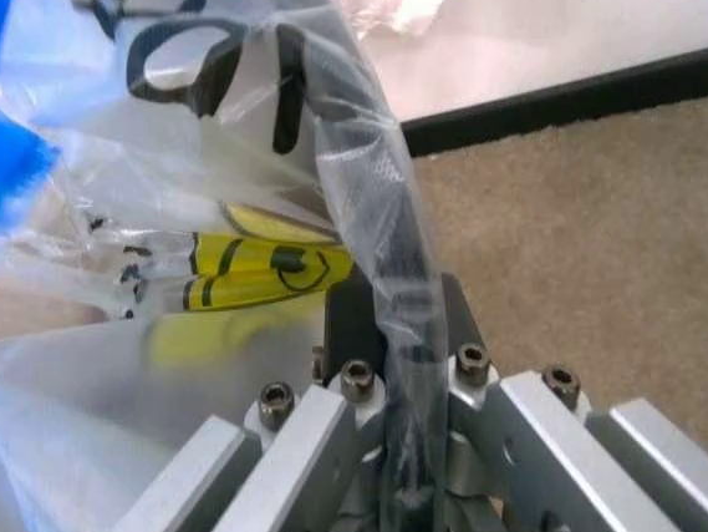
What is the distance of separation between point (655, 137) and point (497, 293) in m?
0.236

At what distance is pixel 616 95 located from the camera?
493 millimetres

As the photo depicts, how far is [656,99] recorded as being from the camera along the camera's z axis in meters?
0.493

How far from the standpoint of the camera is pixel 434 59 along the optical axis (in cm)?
47.6

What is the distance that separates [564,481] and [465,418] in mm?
26

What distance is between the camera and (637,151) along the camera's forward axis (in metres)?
0.486

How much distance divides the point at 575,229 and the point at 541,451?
0.463 metres

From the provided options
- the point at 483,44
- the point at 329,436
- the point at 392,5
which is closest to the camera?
the point at 329,436

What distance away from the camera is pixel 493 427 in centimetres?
8.4

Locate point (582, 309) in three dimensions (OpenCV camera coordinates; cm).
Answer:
(24.3, 3.5, 43.7)

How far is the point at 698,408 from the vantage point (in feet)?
1.227

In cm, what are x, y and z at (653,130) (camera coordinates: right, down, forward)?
(35.7, -12.1, 49.0)

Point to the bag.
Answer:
(373, 211)

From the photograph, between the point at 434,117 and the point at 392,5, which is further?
the point at 434,117

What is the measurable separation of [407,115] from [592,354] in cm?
29.9

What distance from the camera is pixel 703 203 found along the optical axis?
44.3 centimetres

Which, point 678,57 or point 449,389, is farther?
point 678,57

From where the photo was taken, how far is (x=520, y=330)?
44.5 centimetres
